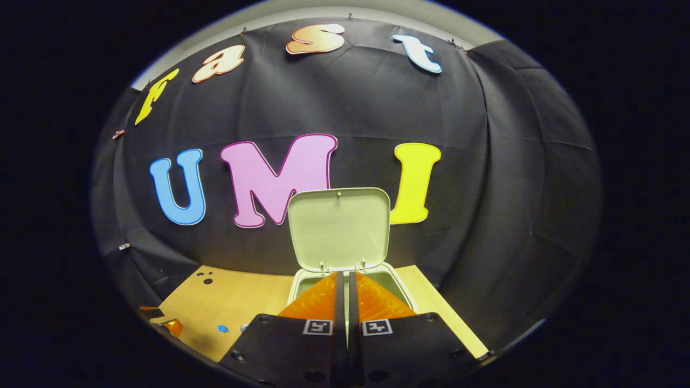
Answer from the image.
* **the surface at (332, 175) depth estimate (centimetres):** 47.2
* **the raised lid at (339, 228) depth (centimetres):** 30.5
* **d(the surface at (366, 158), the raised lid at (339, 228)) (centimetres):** 25.7
